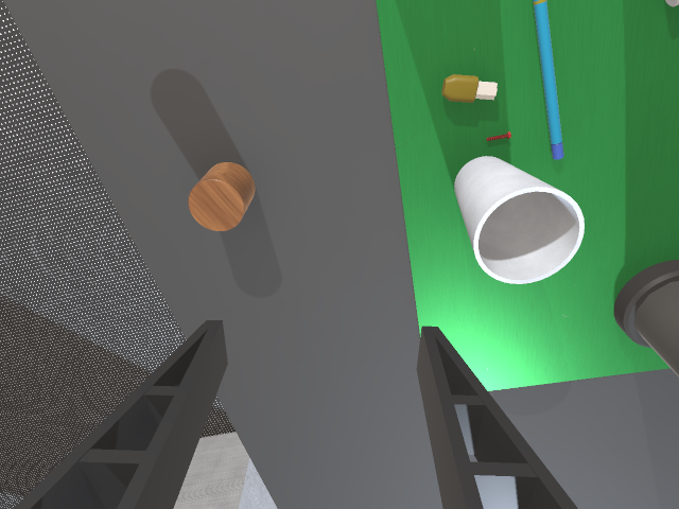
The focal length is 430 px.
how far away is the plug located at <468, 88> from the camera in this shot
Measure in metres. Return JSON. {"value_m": 0.319}
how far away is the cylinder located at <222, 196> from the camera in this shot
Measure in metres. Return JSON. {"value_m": 0.328}
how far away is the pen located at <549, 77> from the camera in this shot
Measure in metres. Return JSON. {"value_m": 0.320}
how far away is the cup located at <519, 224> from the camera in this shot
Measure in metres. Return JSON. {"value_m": 0.336}
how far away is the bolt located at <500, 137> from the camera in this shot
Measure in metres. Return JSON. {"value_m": 0.345}
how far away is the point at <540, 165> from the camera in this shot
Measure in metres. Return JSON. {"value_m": 0.359}
